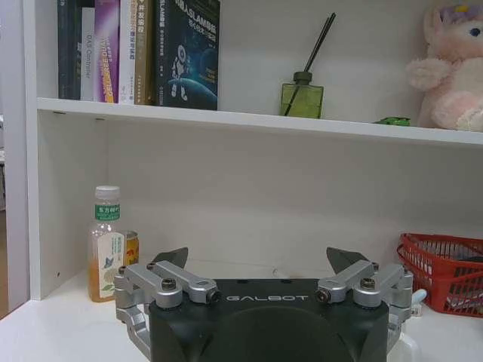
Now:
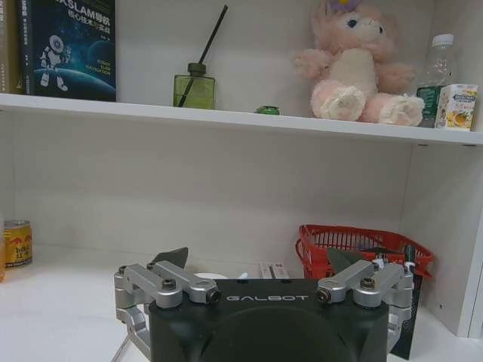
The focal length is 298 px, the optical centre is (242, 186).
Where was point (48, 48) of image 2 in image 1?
[177, 58]
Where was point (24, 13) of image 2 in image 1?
[162, 25]
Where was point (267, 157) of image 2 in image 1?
[367, 166]
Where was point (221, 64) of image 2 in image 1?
[324, 72]
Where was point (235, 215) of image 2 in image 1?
[331, 224]
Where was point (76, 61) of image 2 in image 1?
[193, 70]
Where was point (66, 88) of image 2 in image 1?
[186, 98]
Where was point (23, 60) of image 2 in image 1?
[157, 71]
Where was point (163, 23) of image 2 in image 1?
[266, 30]
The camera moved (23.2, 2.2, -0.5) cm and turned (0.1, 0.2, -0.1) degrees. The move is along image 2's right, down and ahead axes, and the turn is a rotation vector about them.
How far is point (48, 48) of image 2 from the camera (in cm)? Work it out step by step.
Match in image 1: (177, 58)
Lens distortion: small
Without the rotation = (177, 58) rotated by (-0.1, -0.2, 0.1) degrees = (176, 58)
Parallax in x = 176 − 48 = 128 px
Pixels from centre = 176 − 242 = -66 px
Depth = (focal length × move right − pixels from centre × move ahead) ÷ parallax = (298 × 23.2 − (-66) × (-0.5)) ÷ 128 = (6913.6 − 33) ÷ 128 = 6880.6 ÷ 128 = 53.8 cm
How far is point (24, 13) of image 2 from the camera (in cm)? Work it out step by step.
Match in image 1: (162, 25)
Lens distortion: small
Without the rotation = (162, 25) rotated by (-0.1, -0.2, 0.1) degrees = (161, 25)
Parallax in x = 161 − 24 = 137 px
Pixels from centre = 161 − 242 = -81 px
Depth = (focal length × move right − pixels from centre × move ahead) ÷ parallax = (298 × 23.2 − (-81) × (-0.5)) ÷ 137 = (6913.6 − 40.5) ÷ 137 = 6873.1 ÷ 137 = 50.2 cm
